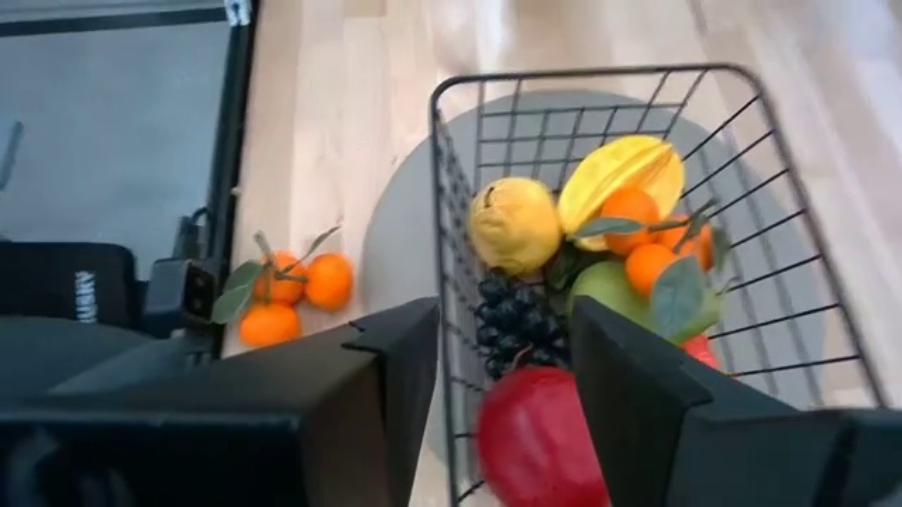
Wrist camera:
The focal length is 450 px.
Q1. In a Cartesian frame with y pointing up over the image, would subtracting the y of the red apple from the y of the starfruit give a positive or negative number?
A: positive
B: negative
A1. A

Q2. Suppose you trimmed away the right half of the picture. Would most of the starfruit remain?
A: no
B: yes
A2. A

